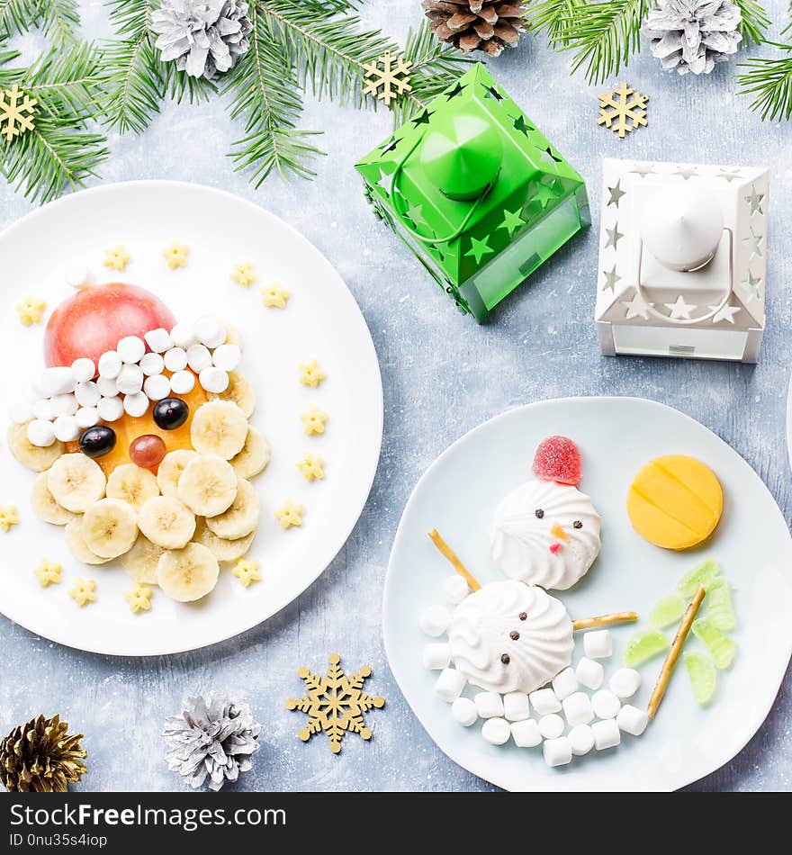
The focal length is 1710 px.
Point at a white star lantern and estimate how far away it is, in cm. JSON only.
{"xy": [682, 260], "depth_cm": 81.9}
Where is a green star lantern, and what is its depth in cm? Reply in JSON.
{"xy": [475, 192], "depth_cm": 86.0}
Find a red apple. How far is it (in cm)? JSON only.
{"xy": [102, 321], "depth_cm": 94.0}
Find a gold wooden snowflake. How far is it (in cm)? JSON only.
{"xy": [335, 704], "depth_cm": 95.4}
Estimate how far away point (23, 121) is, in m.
0.972
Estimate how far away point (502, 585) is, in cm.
92.4
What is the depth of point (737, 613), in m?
0.919
